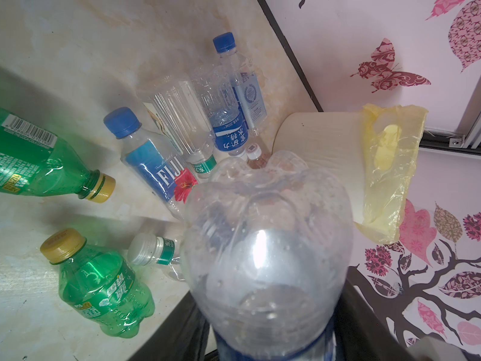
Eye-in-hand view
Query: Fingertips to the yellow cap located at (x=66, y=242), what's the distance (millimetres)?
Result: 238 mm
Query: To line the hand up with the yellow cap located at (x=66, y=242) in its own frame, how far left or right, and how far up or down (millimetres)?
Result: 207 mm to the left, 66 mm down
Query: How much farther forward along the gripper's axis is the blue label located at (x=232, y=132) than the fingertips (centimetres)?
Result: 26.0 cm
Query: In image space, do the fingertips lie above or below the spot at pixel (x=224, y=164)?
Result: below
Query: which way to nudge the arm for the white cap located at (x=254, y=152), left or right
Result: left
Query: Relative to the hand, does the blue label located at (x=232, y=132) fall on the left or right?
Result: left
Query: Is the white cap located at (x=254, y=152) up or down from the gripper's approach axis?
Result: down
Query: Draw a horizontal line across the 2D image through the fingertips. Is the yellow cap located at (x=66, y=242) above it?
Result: yes
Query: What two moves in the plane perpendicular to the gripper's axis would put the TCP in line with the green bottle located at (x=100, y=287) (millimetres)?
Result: 187 mm to the left, 122 mm down
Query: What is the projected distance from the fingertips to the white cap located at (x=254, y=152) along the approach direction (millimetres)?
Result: 324 mm
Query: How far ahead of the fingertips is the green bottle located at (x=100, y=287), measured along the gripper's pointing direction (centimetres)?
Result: 8.8 cm
